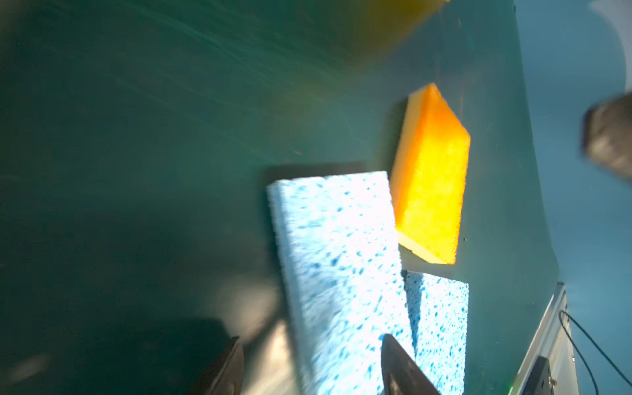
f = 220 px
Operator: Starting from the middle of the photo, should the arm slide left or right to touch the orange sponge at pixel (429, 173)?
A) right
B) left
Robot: A
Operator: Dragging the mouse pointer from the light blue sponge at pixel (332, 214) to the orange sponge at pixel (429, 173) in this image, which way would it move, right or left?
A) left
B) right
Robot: B
